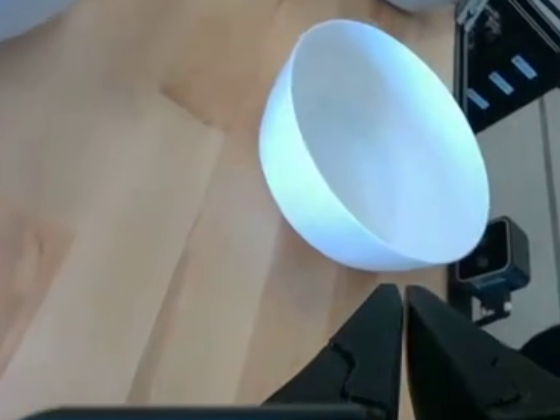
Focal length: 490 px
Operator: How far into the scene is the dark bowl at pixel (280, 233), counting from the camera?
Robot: Not found
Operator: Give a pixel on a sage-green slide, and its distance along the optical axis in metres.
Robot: Not in frame
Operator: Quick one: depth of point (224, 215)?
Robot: ~0.270 m
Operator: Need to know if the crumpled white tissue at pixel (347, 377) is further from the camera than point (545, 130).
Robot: Crumpled white tissue not found
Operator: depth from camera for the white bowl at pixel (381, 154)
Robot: ~0.355 m
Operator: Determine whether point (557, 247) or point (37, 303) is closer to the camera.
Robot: Point (37, 303)
